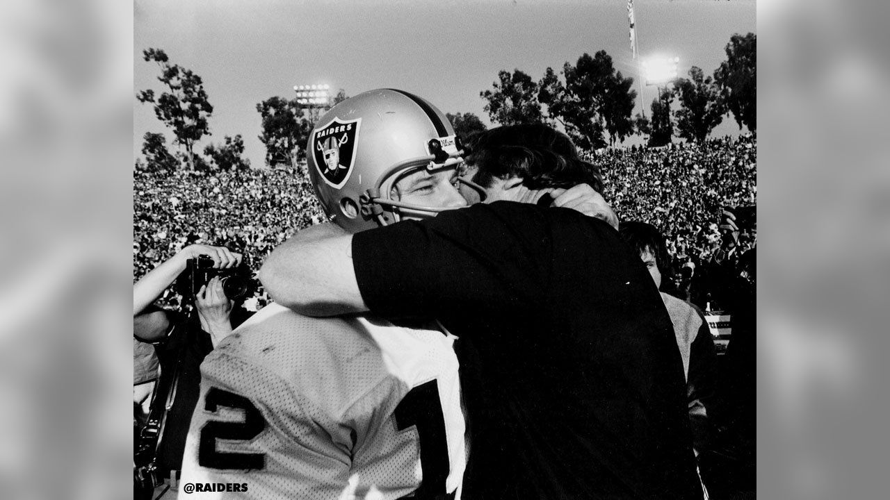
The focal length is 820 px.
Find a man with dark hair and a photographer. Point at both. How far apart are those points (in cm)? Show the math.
Man with dark hair: at (523, 334), depth ~ 143.6 cm
Photographer: at (183, 341), depth ~ 270.2 cm
Difference across the image ~ 101.9 cm
Depth difference = 270.2 - 143.6 = 126.6 cm
Straight-line distance = sqrt(difference across the image**2 + depth difference**2) = sqrt(101.9**2 + 126.6**2) = 162.5 cm
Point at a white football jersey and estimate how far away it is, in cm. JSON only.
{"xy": [326, 411], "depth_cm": 132.4}
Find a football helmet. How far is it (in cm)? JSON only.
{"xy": [377, 155], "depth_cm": 159.8}
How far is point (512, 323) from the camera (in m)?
1.420
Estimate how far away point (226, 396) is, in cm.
132.5
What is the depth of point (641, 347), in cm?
146.2
